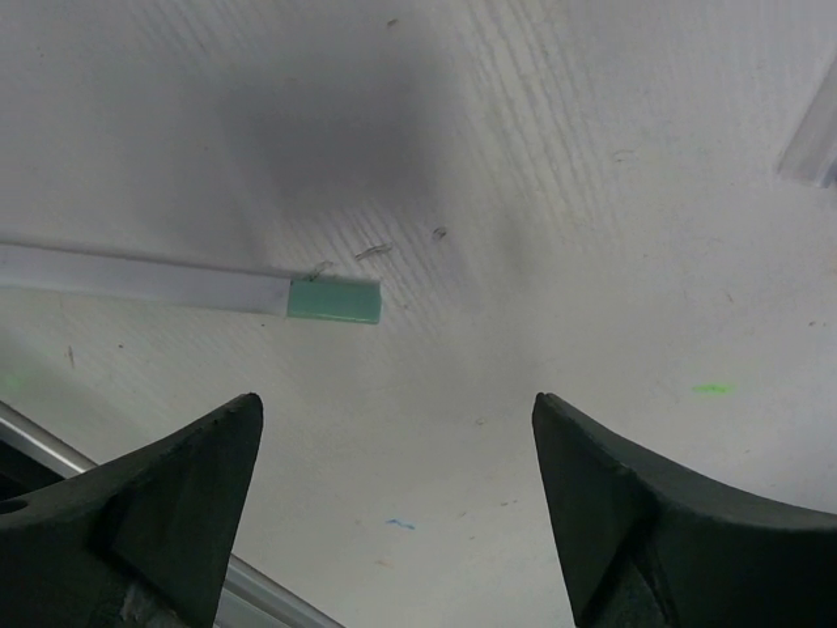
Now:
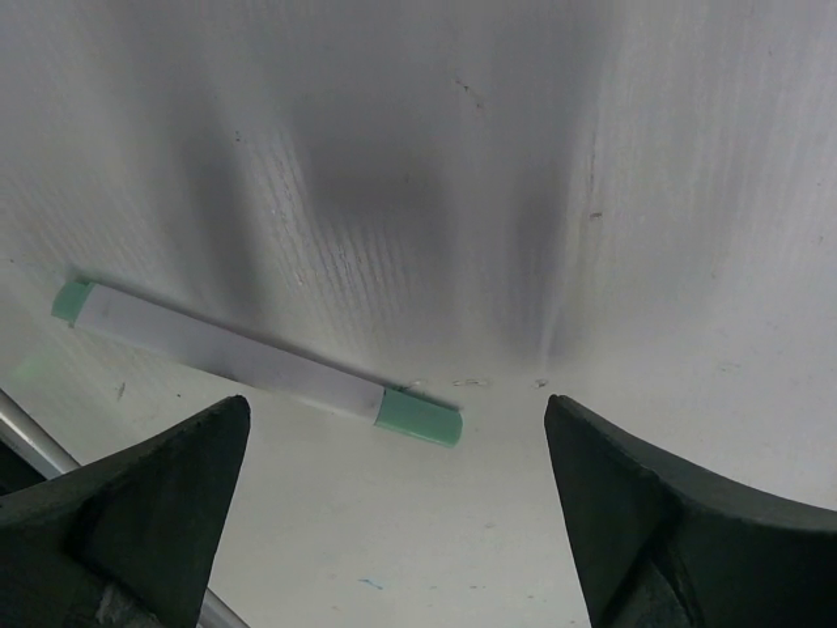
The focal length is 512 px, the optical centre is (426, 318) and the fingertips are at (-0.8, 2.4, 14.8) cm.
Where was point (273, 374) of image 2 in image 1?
[181, 292]
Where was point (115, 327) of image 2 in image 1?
[19, 273]
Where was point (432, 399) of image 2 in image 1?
[346, 281]
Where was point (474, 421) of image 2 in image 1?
[390, 292]
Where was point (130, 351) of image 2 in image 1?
[54, 306]
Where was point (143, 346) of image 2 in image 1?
[51, 287]
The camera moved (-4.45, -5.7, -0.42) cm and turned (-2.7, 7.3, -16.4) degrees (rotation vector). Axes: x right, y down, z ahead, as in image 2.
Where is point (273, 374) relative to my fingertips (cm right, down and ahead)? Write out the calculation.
In image 1: (181, 292)
Lens distortion: small
Without the rotation = (181, 292) rotated by (2.7, -7.3, 16.4) degrees = (117, 182)
Parallax in y = 182 − 374 = -192 px
Pixels from centre = 182 − 318 = -136 px
Depth = (focal length × move down − pixels from centre × move ahead) / parallax = (512 × (-5.7) − (-136) × (-0.42)) / (-192) = (-2918.4 − 57.12) / (-192) = -2975.52 / (-192) = 15.5 cm
Right of the camera = (x − centre x) × depth / focal length = (273 − 426) × 15.5 / 512 = -4.6 cm
Down from the camera = (y − centre y) × depth / focal length = (374 − 318) × 15.5 / 512 = 1.7 cm
From the fingertips = (right, down, depth) − fingertips = (-4.6, 1.7, 15.5) − (-0.8, 2.4, 14.8) = (-3.8, -0.7, 0.7) cm
If I closed now, would that point be between the fingertips? maybe
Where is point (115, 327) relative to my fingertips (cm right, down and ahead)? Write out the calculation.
In image 1: (19, 273)
Lens distortion: small
Without the rotation = (19, 273) rotated by (2.7, -7.3, 16.4) degrees = (-67, 104)
Parallax in y = 104 − 327 = -223 px
Pixels from centre = 104 − 318 = -214 px
Depth = (focal length × move down − pixels from centre × move ahead) / parallax = (512 × (-5.7) − (-214) × (-0.42)) / (-223) = (-2918.4 − 89.88) / (-223) = -3008.28 / (-223) = 13.5 cm
Right of the camera = (x − centre x) × depth / focal length = (115 − 426) × 13.5 / 512 = -8.2 cm
Down from the camera = (y − centre y) × depth / focal length = (327 − 318) × 13.5 / 512 = 0.2 cm
From the fingertips = (right, down, depth) − fingertips = (-8.2, 0.2, 13.5) − (-0.8, 2.4, 14.8) = (-7.4, -2.2, -1.3) cm
If I closed now, would that point be between the fingertips? no
